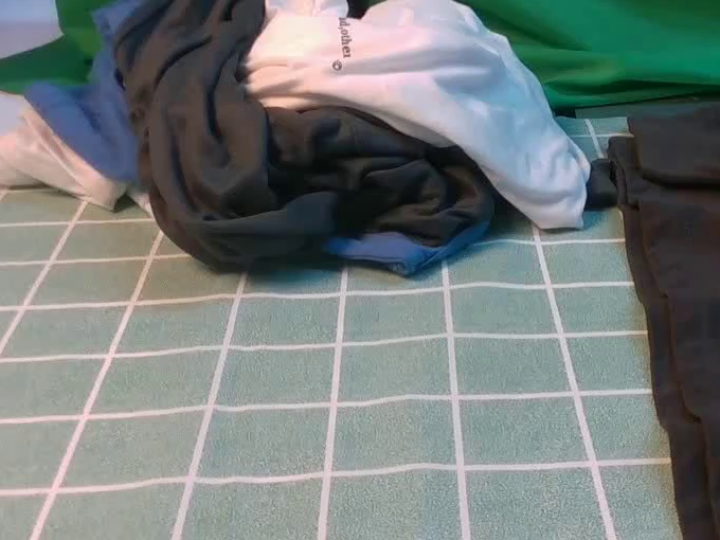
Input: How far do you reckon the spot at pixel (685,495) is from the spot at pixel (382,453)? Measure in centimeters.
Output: about 10.8 centimeters
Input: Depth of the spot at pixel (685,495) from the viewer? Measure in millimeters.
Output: about 316 millimeters
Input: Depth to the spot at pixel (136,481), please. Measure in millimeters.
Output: about 347 millimeters
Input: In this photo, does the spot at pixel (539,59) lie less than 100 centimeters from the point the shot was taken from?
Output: yes
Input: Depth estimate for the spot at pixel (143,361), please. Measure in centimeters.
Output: about 40.8 centimeters
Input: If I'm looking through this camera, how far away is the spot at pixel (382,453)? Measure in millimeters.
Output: about 347 millimeters
